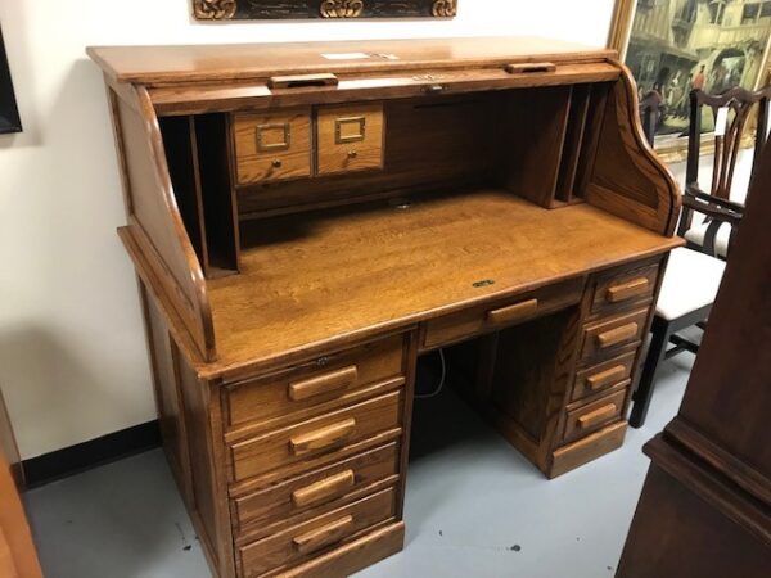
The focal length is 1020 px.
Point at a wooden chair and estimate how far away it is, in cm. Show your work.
Location: (709, 239)
Opposite edges: (638, 427), (743, 90)
Span in pixels = √((743 − 638)² + (427 − 90)²) = 353 px
Physical span ≈ 97.1 cm
Depth = focal length × physical span / span in pixels = 1020 × 97.1 / 353 = 280.6 cm
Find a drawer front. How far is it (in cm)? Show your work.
Location: (315, 382)
Opposite edges: (226, 411), (402, 352)
Span in pixels = √((402 − 226)² + (411 − 352)²) = 186 px
Physical span ≈ 35.3 cm
Depth = focal length × physical span / span in pixels = 1020 × 35.3 / 186 = 193.6 cm
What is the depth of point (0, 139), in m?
2.044
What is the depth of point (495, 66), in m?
2.140
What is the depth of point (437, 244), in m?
2.216
